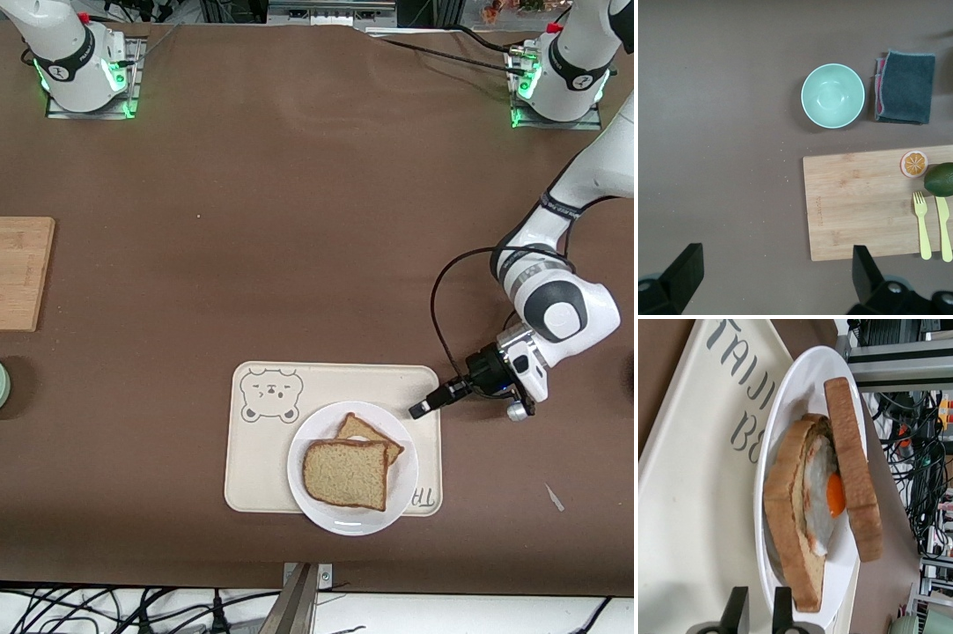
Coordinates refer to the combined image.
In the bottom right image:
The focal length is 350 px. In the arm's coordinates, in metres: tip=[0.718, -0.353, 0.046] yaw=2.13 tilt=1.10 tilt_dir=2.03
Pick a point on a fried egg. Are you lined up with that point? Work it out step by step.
Fried egg: pixel (831, 496)
Going straight down, the gripper lands at: (681, 585)
Gap right in the image ≈ 0.112 m
Gap up in the image ≈ 0.028 m
Image right, in the arm's axes = (cos(yaw), sin(yaw)) = (cos(2.13), sin(2.13)) = (-0.531, 0.848)
Image up, in the arm's axes = (-sin(yaw), cos(yaw)) = (-0.848, -0.531)
Move = gap right · image right + gap up · image up = 0.112 · (-0.531, 0.848) + 0.028 · (-0.848, -0.531) = (-0.083, 0.080) m
Goal = tip + move = (0.718, -0.353) + (-0.083, 0.080) = (0.635, -0.273) m
Length of the move = √((-0.083)² + 0.080²) = 0.115 m
Lined up (within 0.02 m)? 0.115 ≥ 0.02, so no
